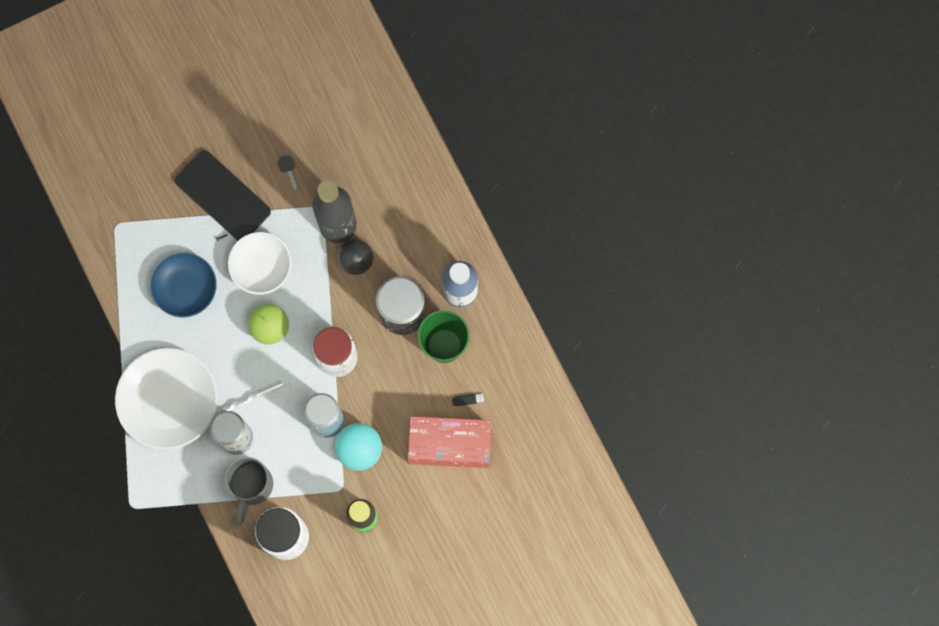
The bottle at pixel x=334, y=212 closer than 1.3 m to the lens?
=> No.
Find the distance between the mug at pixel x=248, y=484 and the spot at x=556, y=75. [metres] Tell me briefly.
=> Around 1.22 m, point to point.
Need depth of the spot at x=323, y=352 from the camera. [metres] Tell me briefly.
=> 3.11 m or so.
